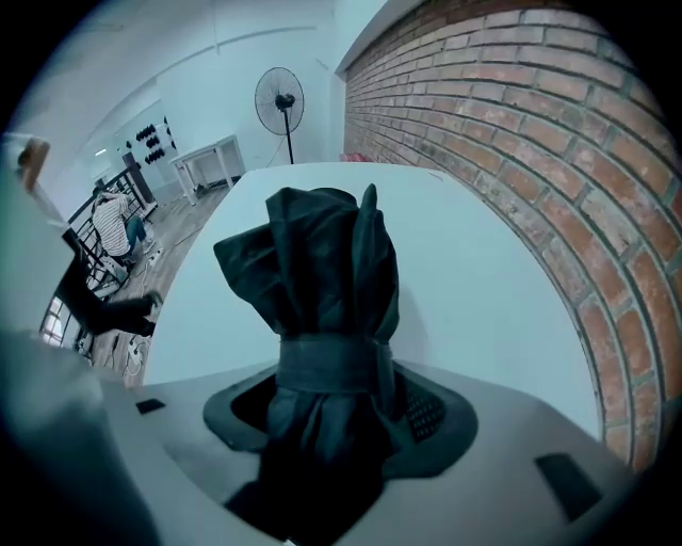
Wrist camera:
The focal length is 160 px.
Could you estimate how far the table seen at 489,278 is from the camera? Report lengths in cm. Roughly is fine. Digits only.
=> 17
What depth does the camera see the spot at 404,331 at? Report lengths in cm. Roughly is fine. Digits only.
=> 13
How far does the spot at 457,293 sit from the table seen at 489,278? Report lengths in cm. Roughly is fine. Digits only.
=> 7
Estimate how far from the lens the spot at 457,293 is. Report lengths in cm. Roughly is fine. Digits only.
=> 16
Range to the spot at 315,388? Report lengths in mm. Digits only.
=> 74
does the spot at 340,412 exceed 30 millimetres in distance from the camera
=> Yes
